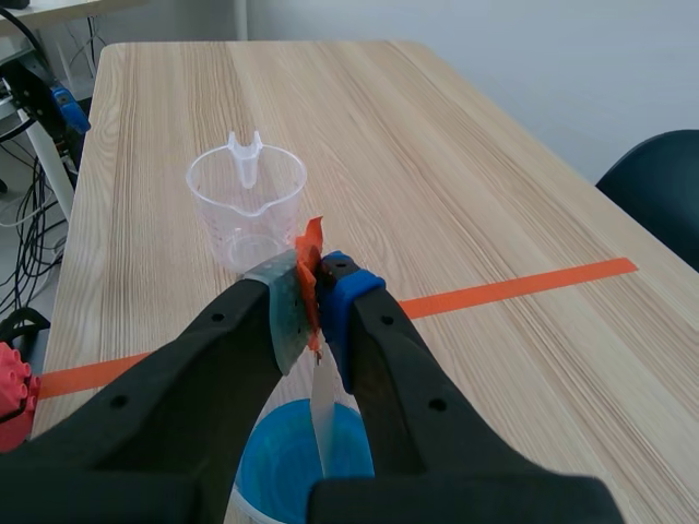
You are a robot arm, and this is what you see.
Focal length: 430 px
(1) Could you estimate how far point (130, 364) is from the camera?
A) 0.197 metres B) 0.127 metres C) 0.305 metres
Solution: C) 0.305 metres
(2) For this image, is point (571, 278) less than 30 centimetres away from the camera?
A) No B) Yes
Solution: A) No
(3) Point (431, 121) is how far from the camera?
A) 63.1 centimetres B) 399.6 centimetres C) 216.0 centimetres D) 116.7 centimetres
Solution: A) 63.1 centimetres
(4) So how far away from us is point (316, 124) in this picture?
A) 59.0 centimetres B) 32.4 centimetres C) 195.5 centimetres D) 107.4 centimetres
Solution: A) 59.0 centimetres
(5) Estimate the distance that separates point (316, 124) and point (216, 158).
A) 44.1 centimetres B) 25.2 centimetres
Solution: B) 25.2 centimetres
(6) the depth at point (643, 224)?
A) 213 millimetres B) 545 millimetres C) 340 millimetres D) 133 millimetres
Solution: B) 545 millimetres
